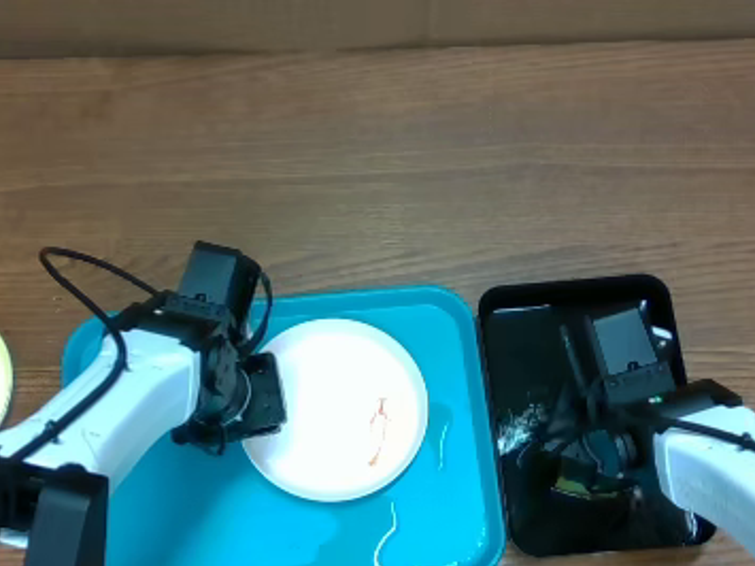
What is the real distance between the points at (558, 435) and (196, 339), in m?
0.347
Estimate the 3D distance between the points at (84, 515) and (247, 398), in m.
0.361
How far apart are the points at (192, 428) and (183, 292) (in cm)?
15.0
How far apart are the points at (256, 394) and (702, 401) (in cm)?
36.7
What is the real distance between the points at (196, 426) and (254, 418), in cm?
5.1
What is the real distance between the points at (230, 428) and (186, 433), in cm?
4.1
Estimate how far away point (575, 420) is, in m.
0.834
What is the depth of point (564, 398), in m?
0.835
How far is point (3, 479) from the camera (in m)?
0.497
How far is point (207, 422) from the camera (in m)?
0.799
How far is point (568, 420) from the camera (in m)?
0.835
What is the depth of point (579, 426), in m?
0.834
